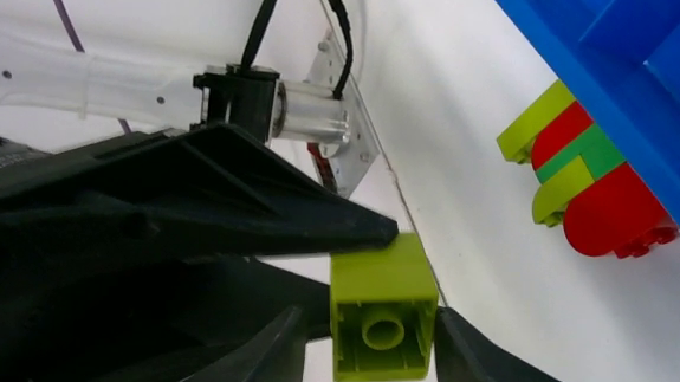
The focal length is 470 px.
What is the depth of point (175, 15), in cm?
75.1
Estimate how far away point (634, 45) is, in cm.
24.3
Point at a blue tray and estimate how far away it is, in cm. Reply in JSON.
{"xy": [643, 37], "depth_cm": 24.0}
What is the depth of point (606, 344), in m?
0.29
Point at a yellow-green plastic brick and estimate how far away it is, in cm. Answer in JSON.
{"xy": [383, 290], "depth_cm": 13.7}
